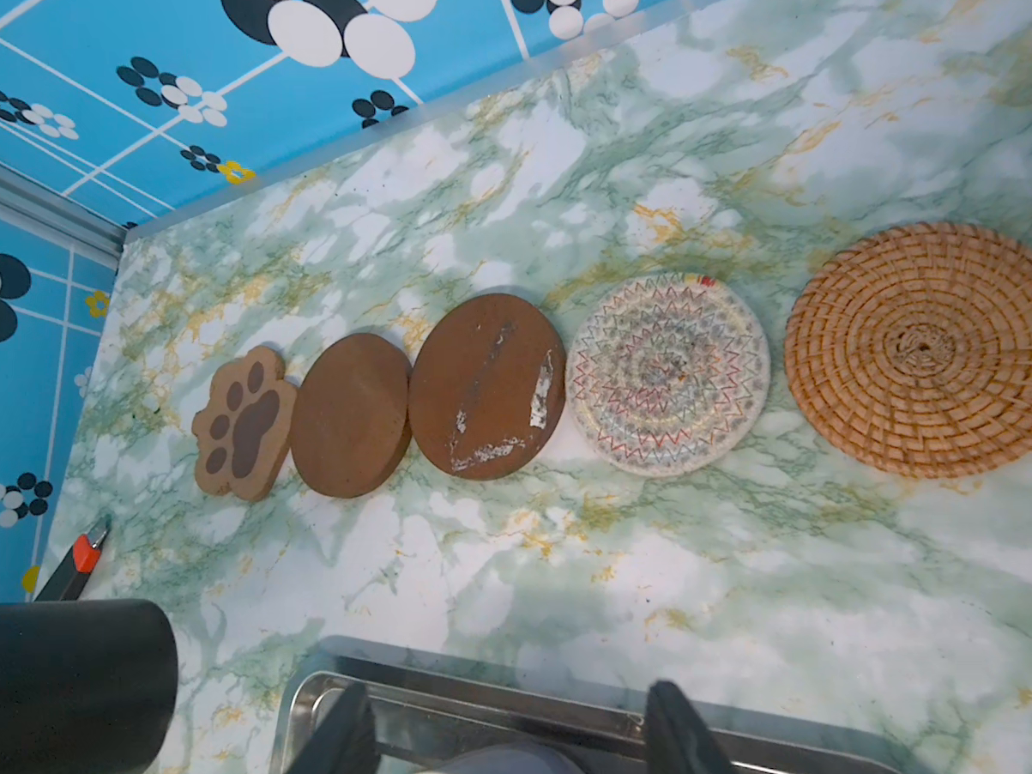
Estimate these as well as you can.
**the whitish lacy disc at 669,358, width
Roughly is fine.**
~4 inches

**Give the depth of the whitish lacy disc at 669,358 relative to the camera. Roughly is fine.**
~12 inches

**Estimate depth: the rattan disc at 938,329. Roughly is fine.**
~10 inches

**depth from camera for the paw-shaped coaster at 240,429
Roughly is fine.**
~18 inches

